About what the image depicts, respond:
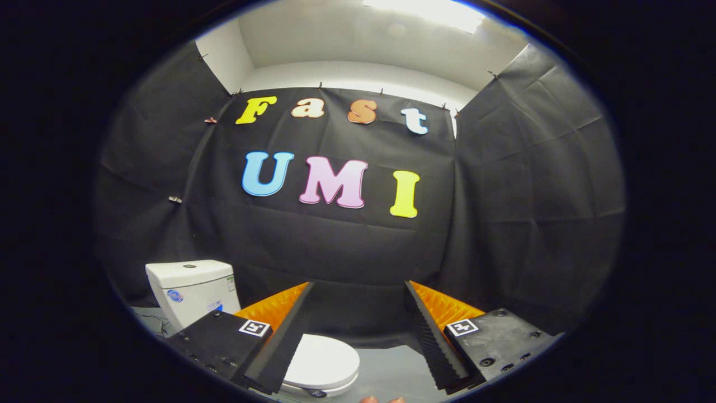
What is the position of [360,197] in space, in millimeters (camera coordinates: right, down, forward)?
(-14, -37, 998)

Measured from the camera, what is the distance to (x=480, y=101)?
2.532 feet

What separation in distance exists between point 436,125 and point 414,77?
2.466ft

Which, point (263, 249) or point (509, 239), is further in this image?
point (263, 249)

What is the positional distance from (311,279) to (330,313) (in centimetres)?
29.4

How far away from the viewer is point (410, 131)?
3.611 feet

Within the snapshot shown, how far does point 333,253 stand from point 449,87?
2.030 m

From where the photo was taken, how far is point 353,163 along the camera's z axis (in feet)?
3.360

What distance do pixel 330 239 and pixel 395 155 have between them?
2.229 feet

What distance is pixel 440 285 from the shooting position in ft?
3.072

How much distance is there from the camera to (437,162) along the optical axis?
107.9cm

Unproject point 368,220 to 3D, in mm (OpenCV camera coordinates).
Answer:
(29, 104, 984)

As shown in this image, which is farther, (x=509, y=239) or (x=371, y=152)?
(x=371, y=152)

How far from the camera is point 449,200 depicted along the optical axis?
1.047 m

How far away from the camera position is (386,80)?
46.94 inches

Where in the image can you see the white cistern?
(190, 288)

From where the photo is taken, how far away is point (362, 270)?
0.944 metres
